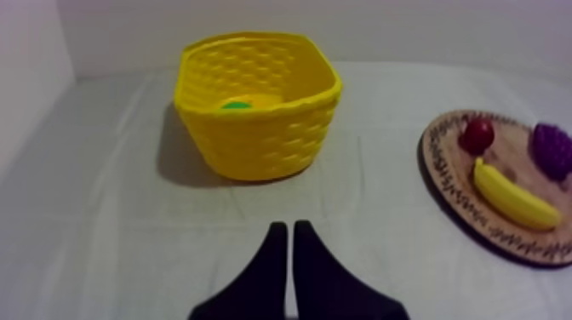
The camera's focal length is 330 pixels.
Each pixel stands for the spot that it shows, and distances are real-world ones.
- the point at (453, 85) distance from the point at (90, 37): 31.3 in
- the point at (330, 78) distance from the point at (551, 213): 13.4 in
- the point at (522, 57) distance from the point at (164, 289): 37.9 in
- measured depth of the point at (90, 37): 23.3 in
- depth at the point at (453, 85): 24.7 in
